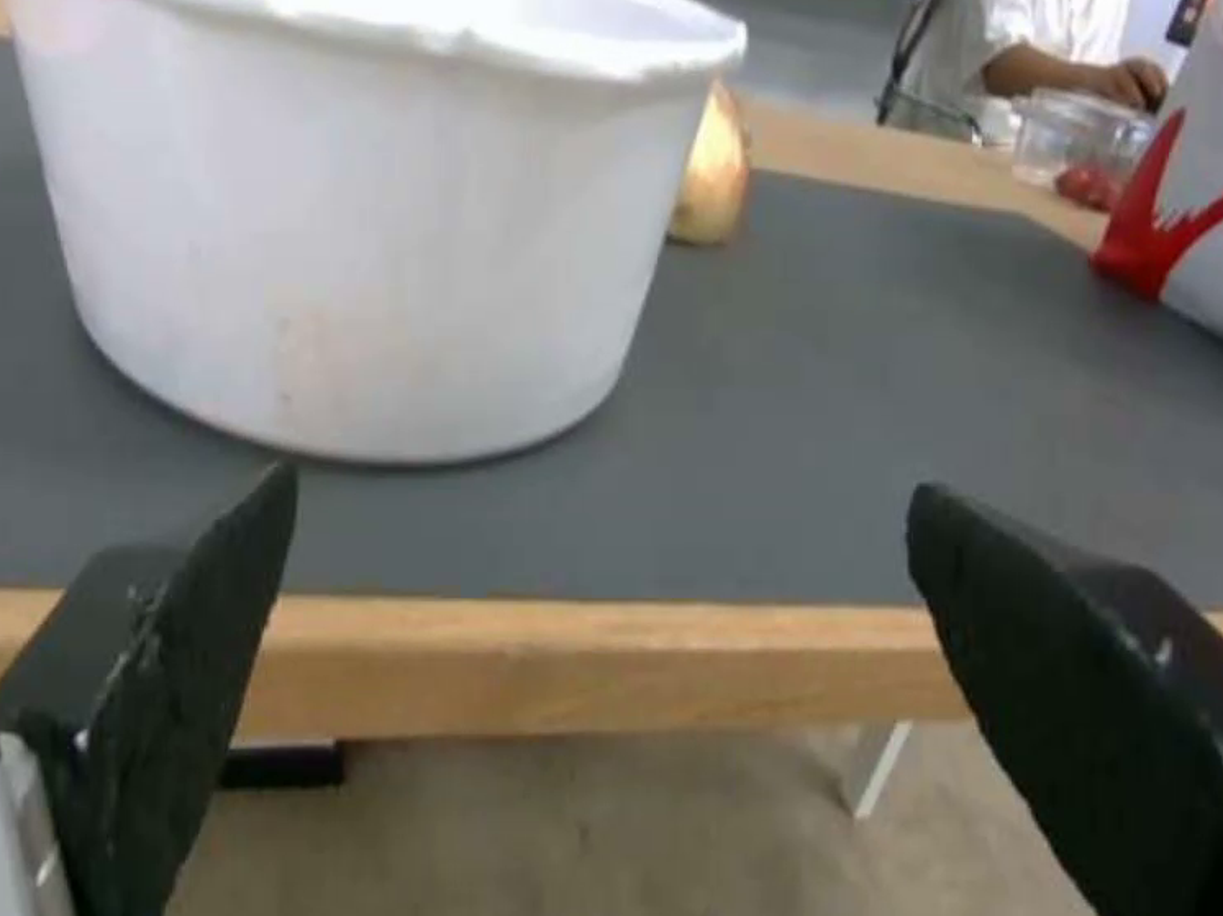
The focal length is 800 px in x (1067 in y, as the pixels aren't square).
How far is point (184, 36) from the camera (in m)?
0.172
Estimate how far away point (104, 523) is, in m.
0.200
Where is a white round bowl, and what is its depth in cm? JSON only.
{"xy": [343, 197], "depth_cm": 18.6}
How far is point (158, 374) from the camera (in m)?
0.227
